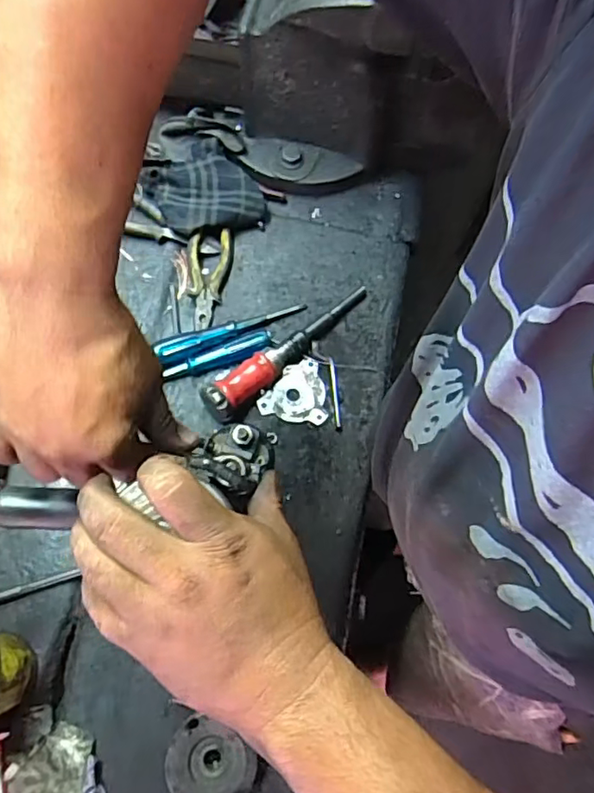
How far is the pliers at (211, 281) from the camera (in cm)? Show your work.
Edge pixels: (199, 233), (197, 329)
Physical span across the view ≈ 12.1 cm
Apparent span = √((199 − 197)² + (329 − 233)²) = 96 px
Focal length ≈ 570 px
Depth = focal length × physical span / apparent span = 570 × 12.1 / 96 = 71.8 cm
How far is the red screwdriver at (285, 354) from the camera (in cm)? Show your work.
Edge pixels: (203, 401), (367, 295)
Physical span across the view ≈ 23.5 cm
Apparent span = √((367 − 203)² + (401 − 295)²) = 195 px
Depth = focal length × physical span / apparent span = 570 × 23.5 / 195 = 68.7 cm
